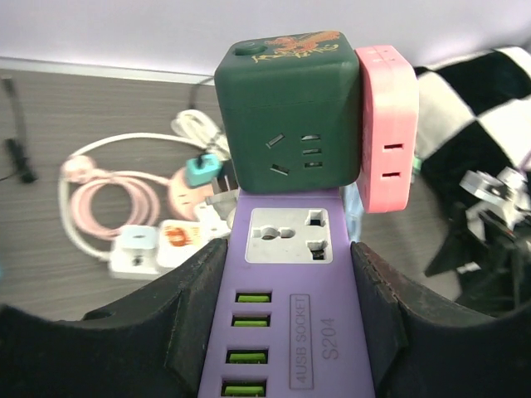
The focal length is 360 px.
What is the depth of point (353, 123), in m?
0.133
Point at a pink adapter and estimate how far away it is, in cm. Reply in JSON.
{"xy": [392, 99], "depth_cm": 11.7}
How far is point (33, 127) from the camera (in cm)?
49.8
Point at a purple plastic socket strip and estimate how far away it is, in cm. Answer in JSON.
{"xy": [309, 344], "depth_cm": 10.6}
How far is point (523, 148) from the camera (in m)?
0.645
